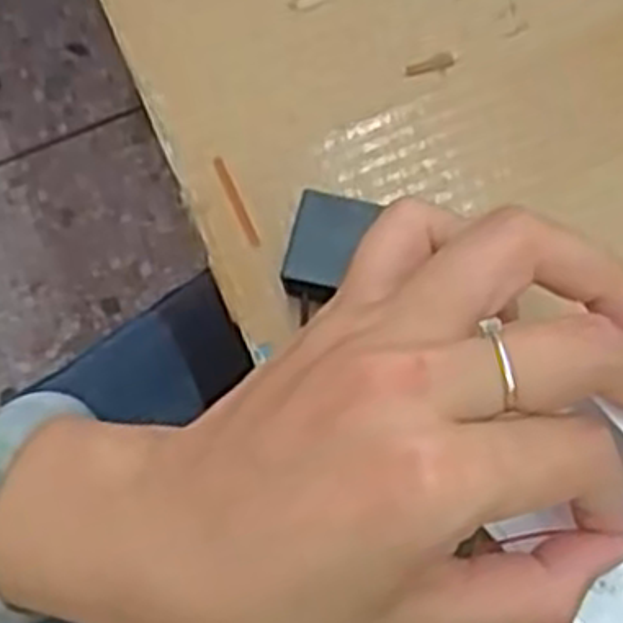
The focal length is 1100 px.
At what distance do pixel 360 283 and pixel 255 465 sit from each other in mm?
51

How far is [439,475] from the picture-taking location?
22.2 centimetres

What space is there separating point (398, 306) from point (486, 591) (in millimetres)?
72

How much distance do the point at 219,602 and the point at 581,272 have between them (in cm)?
11.1

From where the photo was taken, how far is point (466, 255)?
9.74 inches

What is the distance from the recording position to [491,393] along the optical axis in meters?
0.237

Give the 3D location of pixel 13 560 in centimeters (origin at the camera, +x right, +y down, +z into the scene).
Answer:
(-6.9, 5.9, 26.4)

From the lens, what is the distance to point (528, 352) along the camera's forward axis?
0.238 meters

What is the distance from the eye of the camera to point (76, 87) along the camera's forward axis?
125.4 cm

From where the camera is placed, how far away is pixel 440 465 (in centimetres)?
22.3

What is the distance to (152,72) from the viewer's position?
1.212 ft

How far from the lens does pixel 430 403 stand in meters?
0.229

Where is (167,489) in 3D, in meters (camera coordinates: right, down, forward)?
(-0.033, 0.041, 0.256)

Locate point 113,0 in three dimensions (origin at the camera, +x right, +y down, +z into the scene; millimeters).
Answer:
(-63, -100, 381)

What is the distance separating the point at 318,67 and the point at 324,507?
7.07 inches

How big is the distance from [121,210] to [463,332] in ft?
3.279

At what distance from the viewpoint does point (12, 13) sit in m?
1.299
